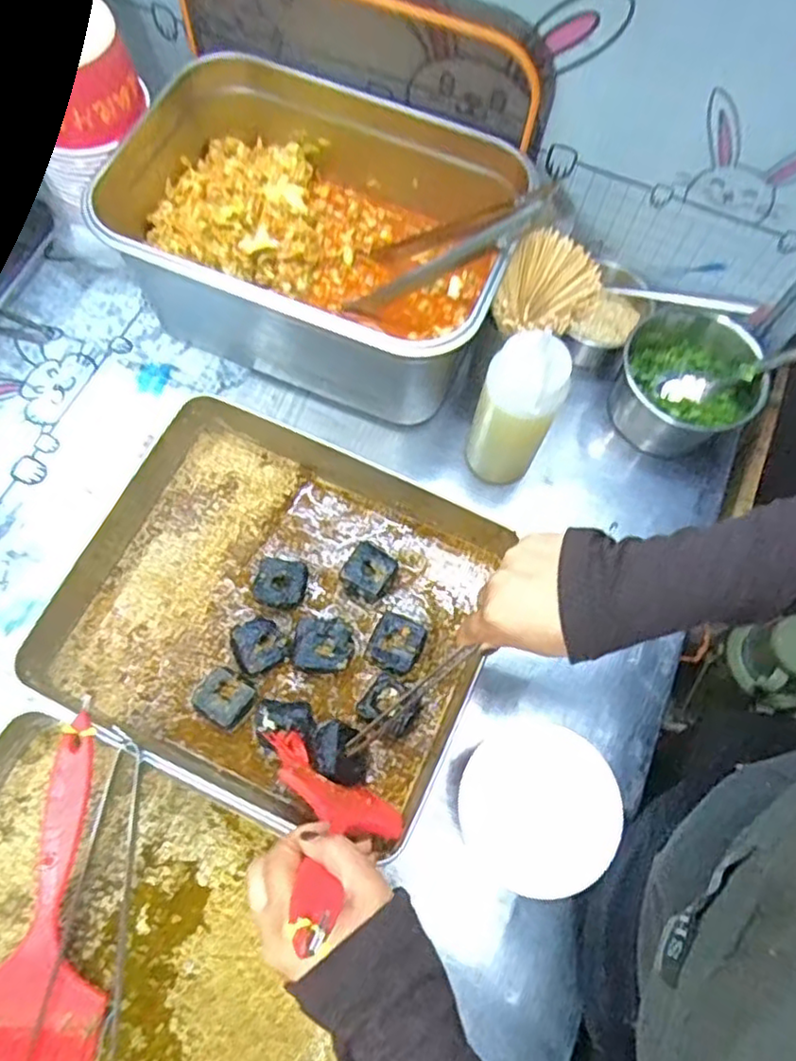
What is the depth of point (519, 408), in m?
0.559
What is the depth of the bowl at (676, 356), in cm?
67.3
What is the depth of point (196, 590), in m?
0.541
